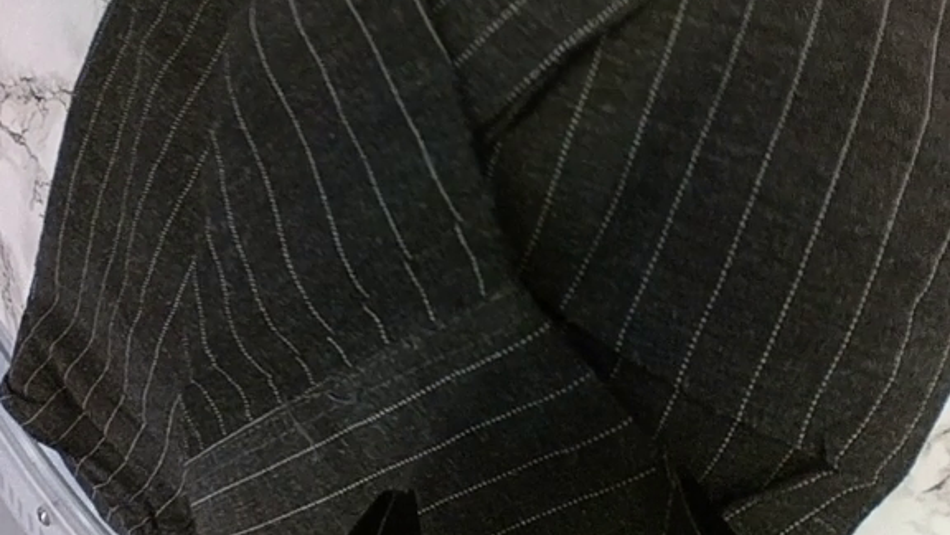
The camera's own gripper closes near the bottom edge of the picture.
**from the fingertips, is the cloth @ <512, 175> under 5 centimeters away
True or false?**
False.

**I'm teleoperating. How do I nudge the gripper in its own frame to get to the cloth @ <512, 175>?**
0.1 centimeters left, 5.1 centimeters up, 3.5 centimeters forward.

